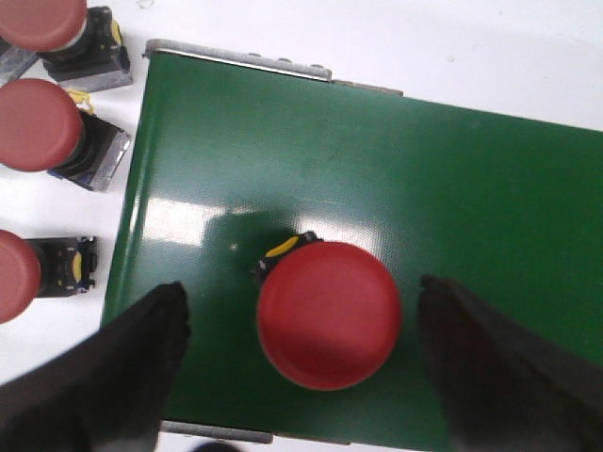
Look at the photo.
ok so the spot at (107, 357) and the spot at (107, 41), which one is further away from the camera in this shot
1) the spot at (107, 41) 2) the spot at (107, 357)
Answer: 1)
Judging from the image, how far is the spot at (275, 386) from the spot at (107, 357)?
1) 5.9 centimetres 2) 12.4 centimetres
Answer: 2)
Does the camera see the spot at (42, 214) at a greater distance than the spot at (273, 192)?
1) Yes 2) No
Answer: 1)
Please determine how far apart the spot at (218, 347) and the spot at (273, 192) are.
1) 14.3 centimetres 2) 3.2 centimetres 3) 6.8 centimetres 4) 1.5 centimetres
Answer: 3)
Find the distance between the spot at (275, 386) and the camera.
1) 19.1 centimetres 2) 148.6 centimetres 3) 37.9 centimetres 4) 75.0 centimetres
Answer: 1)
